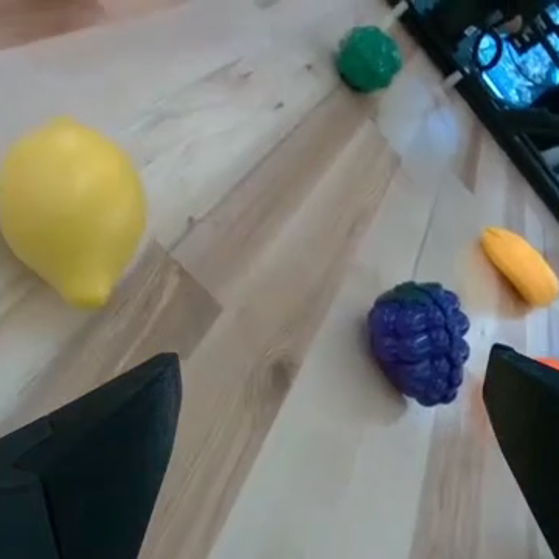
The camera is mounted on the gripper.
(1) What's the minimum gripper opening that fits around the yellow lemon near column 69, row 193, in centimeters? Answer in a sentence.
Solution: Side to side, the width of the yellow lemon near column 69, row 193 is about 4.5 centimeters.
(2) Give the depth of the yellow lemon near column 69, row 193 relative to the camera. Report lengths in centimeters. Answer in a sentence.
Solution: The z-distance from the camera to the yellow lemon near column 69, row 193 is 13.8 centimeters.
